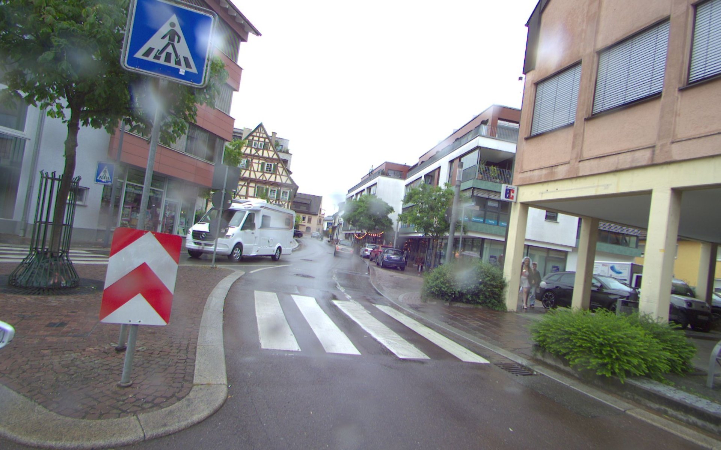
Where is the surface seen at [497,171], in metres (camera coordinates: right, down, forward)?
(11.08, -4.98, 30.30)

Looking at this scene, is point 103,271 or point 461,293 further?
point 461,293

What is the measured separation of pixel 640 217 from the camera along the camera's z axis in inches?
411

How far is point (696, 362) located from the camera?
6.72 m

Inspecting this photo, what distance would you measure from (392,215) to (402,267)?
20.6 meters

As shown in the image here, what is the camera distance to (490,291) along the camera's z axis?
34.5ft

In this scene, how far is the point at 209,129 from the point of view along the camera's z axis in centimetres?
2030

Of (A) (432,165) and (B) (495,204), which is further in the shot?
(A) (432,165)

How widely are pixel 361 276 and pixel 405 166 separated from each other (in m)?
37.0

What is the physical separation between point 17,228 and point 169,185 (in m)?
7.64

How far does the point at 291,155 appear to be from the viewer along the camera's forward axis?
72.5 m

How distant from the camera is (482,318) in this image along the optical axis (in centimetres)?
952

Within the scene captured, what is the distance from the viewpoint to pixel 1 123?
15072mm

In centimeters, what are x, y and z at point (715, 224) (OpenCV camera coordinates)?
(936, -28, 981)

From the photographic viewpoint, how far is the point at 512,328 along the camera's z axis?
10.5 metres

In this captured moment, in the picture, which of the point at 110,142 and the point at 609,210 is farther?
the point at 110,142

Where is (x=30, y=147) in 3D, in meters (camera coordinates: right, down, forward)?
(-12.11, -3.08, 13.53)

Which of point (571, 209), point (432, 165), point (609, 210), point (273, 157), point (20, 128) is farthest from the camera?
point (273, 157)

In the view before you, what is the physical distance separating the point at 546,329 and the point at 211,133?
19.7 meters

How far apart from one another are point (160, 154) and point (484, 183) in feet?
66.5

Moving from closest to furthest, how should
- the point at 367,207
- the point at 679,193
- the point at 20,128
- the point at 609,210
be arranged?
the point at 679,193 < the point at 609,210 < the point at 20,128 < the point at 367,207

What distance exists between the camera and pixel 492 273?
10.6 metres

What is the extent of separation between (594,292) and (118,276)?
1336 centimetres
